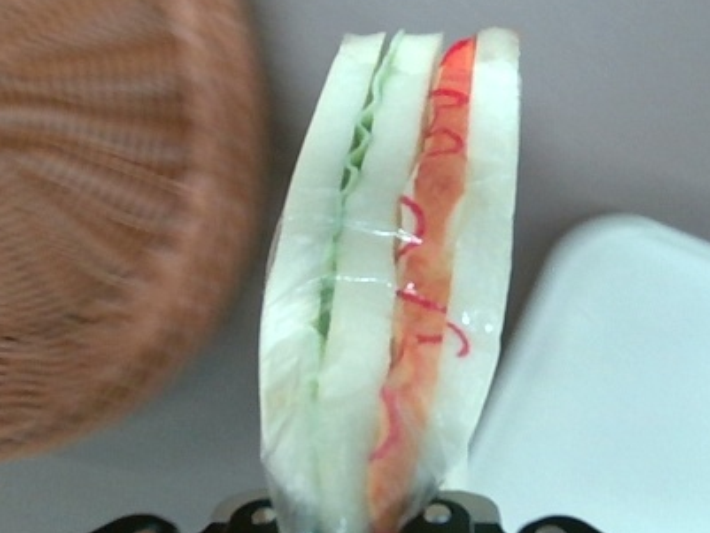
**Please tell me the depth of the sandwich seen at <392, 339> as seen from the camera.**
12.7 cm, roughly.

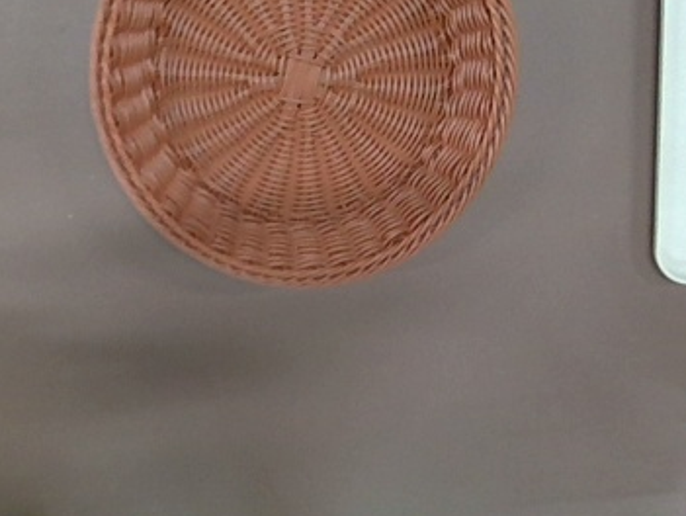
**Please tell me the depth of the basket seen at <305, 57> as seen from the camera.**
56.3 cm, roughly.

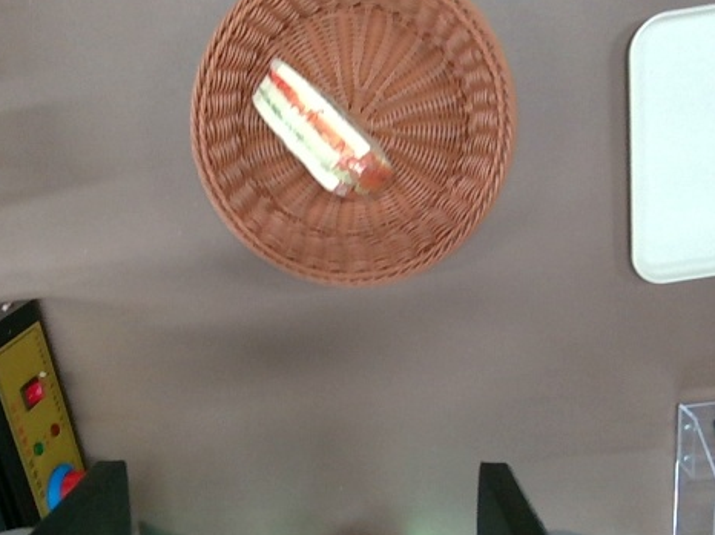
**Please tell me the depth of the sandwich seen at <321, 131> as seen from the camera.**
49.3 cm, roughly.

